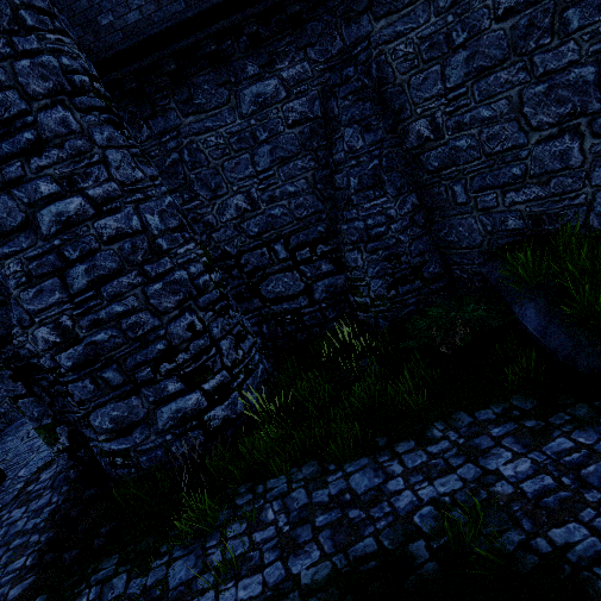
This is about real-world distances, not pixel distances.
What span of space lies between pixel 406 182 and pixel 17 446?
44.0ft

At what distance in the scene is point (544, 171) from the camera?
7.14 metres

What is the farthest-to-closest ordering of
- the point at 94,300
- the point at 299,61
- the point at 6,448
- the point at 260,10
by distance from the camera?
1. the point at 6,448
2. the point at 299,61
3. the point at 260,10
4. the point at 94,300

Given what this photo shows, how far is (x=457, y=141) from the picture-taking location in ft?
26.2

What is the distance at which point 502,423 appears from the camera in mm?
5414

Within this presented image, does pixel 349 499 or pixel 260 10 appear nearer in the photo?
pixel 349 499

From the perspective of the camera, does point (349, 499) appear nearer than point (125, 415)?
Yes

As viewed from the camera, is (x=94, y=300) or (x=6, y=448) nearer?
(x=94, y=300)

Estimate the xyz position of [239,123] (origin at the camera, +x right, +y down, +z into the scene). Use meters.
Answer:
(-1.46, -4.27, 9.47)

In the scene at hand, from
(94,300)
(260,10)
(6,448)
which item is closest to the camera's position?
(94,300)

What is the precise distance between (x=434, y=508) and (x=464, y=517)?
576 millimetres

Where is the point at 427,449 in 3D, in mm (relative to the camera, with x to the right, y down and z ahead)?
(1884, 2204, 5484)

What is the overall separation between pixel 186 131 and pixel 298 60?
3127mm

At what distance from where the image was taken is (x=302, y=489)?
565 centimetres

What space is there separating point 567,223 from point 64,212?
918 centimetres

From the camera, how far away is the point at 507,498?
4.26m

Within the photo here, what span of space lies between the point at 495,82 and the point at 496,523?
23.8 feet

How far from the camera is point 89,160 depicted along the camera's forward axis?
7022mm

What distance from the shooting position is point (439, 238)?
9297 millimetres

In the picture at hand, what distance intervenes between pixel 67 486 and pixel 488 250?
10.6 meters

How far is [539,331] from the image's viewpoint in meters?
6.60

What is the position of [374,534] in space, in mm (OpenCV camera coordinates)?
(904, 2871, 4511)

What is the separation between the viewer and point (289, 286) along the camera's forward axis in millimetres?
10734
